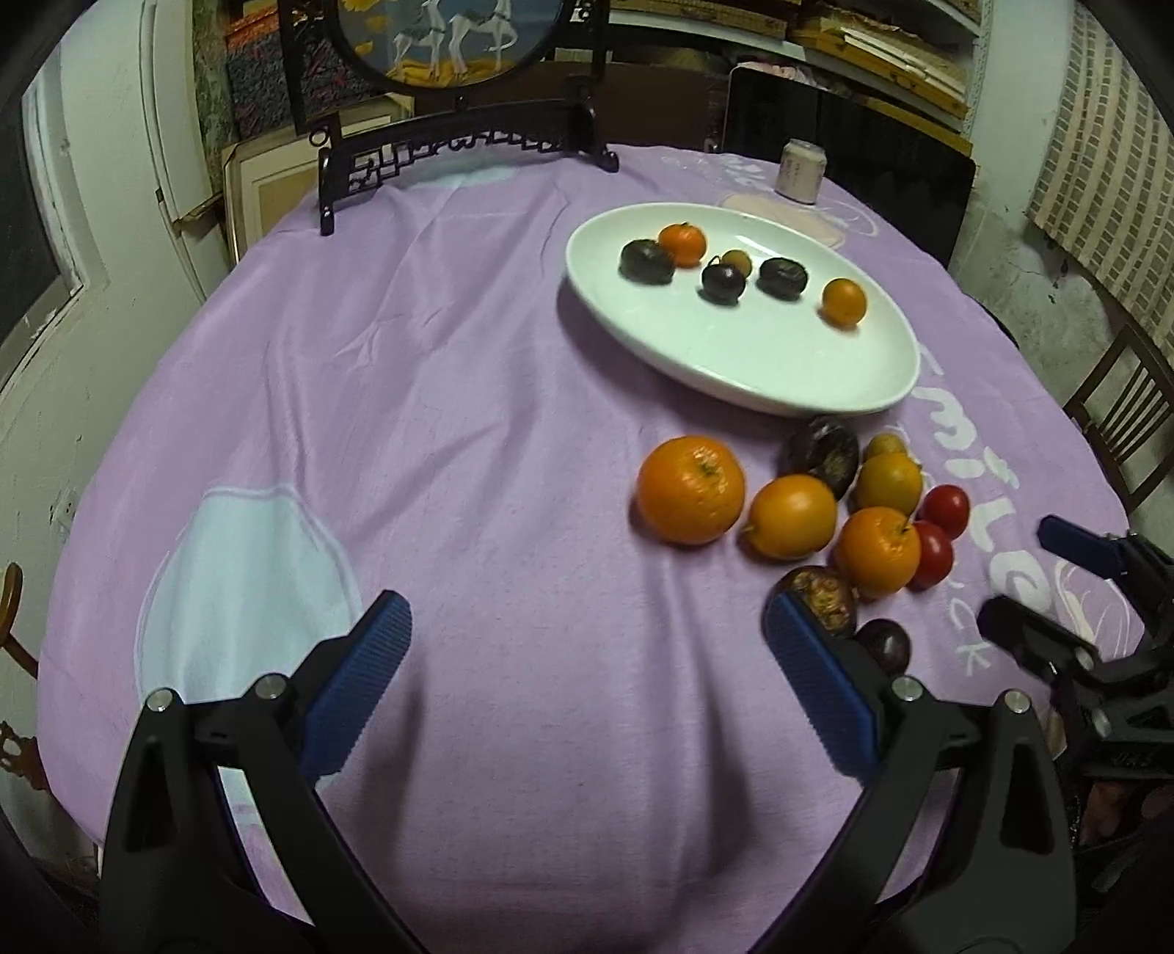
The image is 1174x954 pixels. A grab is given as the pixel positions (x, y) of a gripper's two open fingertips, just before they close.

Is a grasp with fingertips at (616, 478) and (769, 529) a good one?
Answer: No

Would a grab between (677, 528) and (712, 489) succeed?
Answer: No

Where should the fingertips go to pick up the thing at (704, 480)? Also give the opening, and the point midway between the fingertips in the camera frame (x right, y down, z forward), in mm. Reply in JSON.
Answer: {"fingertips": [[666, 434], [722, 588]], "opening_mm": 78, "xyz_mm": [44, 16, 186]}

